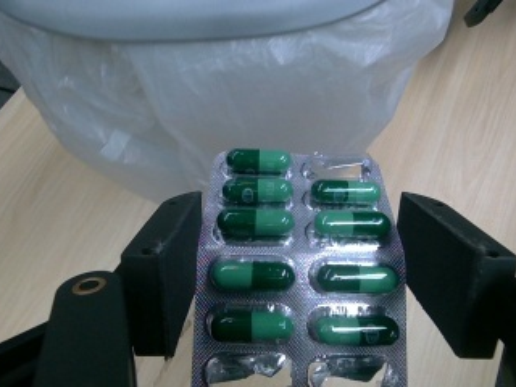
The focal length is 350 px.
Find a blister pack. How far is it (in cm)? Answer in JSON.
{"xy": [299, 323], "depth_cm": 7.8}
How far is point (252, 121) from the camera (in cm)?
15.8
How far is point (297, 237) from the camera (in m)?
0.086
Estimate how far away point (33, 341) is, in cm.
6.1
